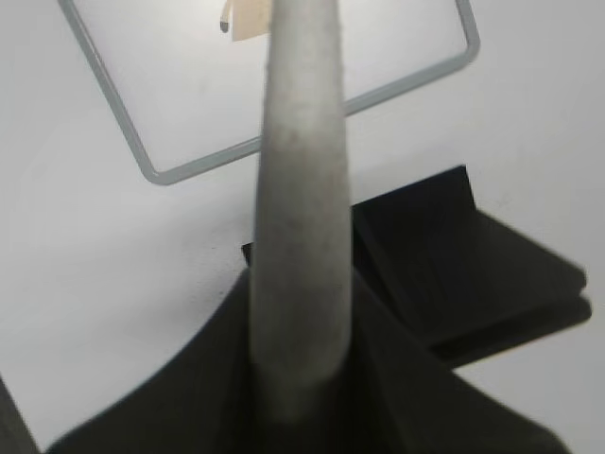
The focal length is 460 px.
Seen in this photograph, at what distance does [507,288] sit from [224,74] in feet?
0.639

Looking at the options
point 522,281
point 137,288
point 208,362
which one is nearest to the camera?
point 208,362

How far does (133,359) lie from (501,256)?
0.817 feet

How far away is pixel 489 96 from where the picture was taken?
0.293 m

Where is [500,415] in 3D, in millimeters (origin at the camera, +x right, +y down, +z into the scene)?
(26, 27, 61)

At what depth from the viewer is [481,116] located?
29.6 cm

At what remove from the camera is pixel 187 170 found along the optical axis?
0.949 feet

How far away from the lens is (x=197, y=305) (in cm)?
31.8

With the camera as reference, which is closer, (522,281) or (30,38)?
(522,281)

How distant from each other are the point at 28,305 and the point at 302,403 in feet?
0.953

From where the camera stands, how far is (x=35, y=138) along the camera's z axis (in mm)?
284

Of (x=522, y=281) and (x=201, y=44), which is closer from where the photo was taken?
(x=522, y=281)

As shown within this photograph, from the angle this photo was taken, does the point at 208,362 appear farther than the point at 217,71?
No

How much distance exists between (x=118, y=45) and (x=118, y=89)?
0.024 meters

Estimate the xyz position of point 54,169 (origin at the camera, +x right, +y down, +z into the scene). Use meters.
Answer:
(-0.154, -0.024, 0.289)

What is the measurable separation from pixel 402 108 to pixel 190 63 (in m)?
0.131

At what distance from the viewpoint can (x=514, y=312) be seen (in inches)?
8.28

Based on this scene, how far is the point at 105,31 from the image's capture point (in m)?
0.268

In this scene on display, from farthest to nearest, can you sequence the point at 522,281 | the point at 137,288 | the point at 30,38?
1. the point at 137,288
2. the point at 30,38
3. the point at 522,281

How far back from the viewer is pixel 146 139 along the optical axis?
283mm

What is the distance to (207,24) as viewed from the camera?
0.269 metres

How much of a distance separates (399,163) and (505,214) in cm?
8.2

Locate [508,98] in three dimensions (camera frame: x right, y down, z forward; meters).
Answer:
(0.128, -0.069, 0.294)
